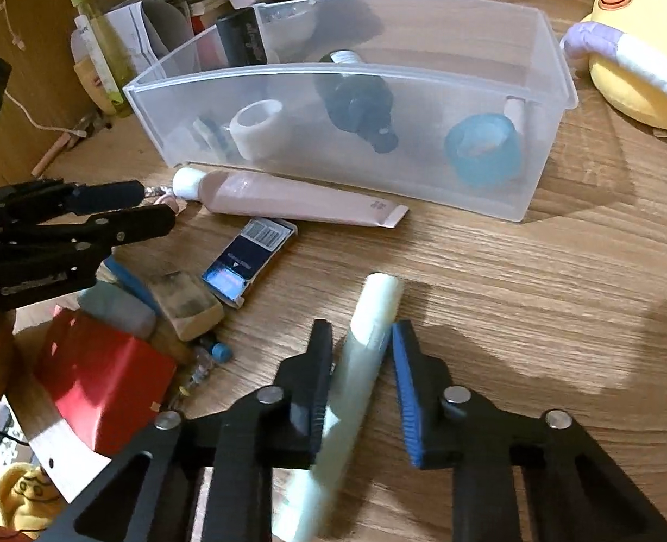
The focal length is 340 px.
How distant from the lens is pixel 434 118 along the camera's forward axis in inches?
4.68

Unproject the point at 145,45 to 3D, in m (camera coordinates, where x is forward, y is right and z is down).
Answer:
(0.257, -0.209, -0.234)

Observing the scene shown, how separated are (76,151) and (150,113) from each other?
0.27 m

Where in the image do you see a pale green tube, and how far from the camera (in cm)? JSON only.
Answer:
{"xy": [358, 360], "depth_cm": 11.6}

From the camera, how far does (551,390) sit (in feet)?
0.34

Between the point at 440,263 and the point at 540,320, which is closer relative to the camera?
the point at 540,320

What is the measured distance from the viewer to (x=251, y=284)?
0.508ft

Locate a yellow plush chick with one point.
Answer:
(665, 46)

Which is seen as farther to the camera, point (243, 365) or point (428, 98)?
point (243, 365)

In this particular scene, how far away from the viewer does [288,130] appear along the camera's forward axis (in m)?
0.16

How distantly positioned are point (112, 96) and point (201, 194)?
0.998 feet

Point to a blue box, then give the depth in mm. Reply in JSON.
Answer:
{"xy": [248, 260], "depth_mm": 158}

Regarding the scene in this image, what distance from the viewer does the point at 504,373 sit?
0.370 feet

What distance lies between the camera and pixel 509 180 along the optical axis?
129 millimetres

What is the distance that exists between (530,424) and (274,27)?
1.128ft

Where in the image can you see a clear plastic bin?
(554, 68)

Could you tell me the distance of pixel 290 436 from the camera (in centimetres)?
7.1

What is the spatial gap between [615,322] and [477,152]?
0.326 feet

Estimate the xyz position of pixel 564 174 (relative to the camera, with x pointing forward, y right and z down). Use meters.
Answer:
(0.159, 0.136, -0.056)

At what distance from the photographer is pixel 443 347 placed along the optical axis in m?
0.12

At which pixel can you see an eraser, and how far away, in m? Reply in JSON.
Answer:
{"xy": [184, 303], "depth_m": 0.140}

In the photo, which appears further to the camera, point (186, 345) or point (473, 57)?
point (473, 57)

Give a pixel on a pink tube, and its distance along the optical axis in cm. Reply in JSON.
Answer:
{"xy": [299, 203], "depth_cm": 16.7}
